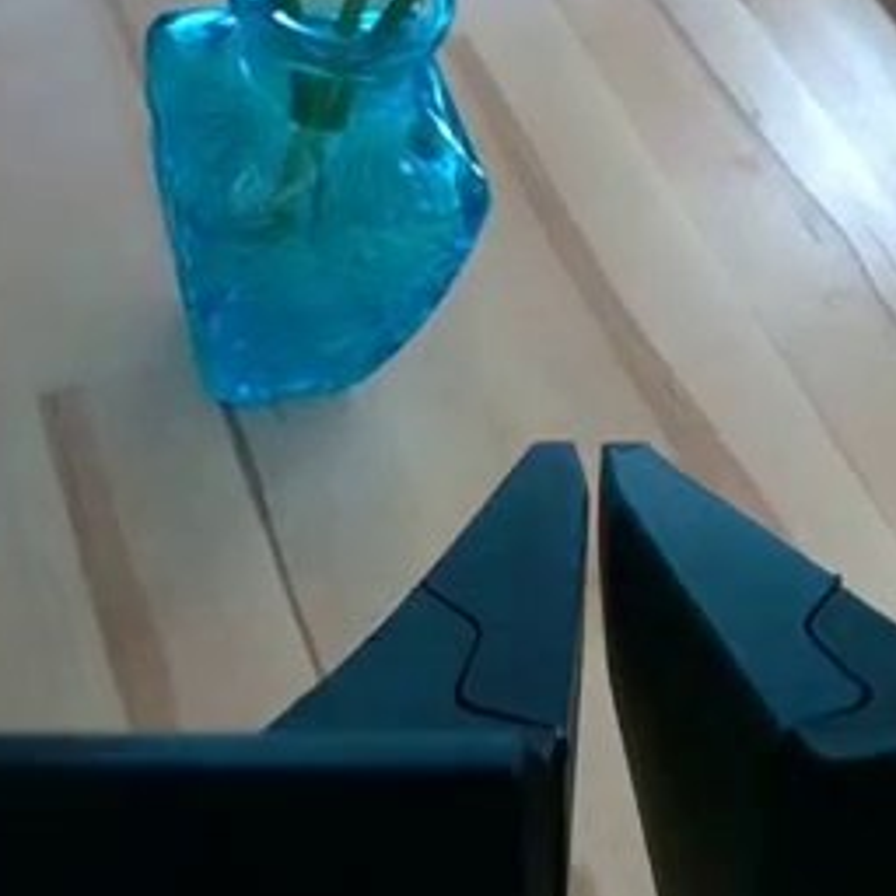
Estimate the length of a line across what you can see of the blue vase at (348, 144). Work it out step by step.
Physical size ≈ 6.9 cm
Edges: (160, 177), (460, 125)
Size in the image = √((460 − 160)² + (177 − 125)²) = 304 px
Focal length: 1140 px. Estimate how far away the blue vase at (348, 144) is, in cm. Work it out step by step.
Depth = focal length × physical size / size in the image = 1140 × 6.9 / 304 = 25.9 cm
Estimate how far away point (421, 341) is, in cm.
33.6
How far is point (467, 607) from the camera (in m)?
0.071
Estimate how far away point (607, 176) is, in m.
0.398
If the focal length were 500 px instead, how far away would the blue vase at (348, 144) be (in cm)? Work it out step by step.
Depth = focal length × physical size / size in the image = 500 × 6.9 / 304 = 11.3 cm
